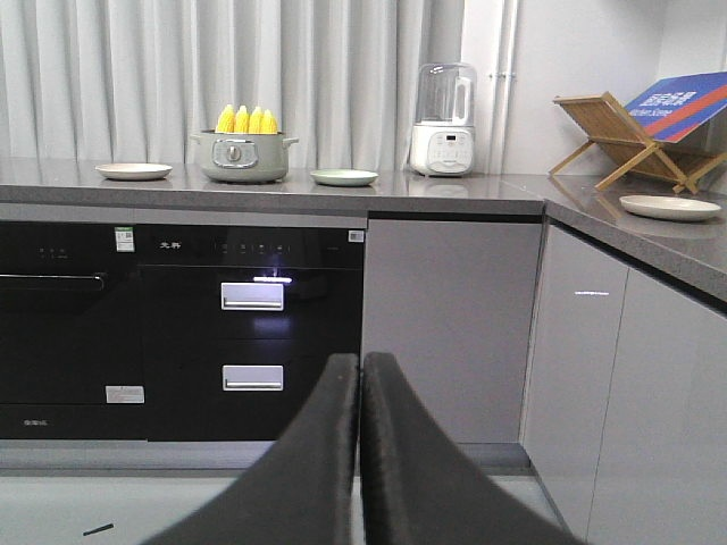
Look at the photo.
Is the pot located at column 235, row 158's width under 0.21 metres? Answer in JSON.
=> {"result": true}
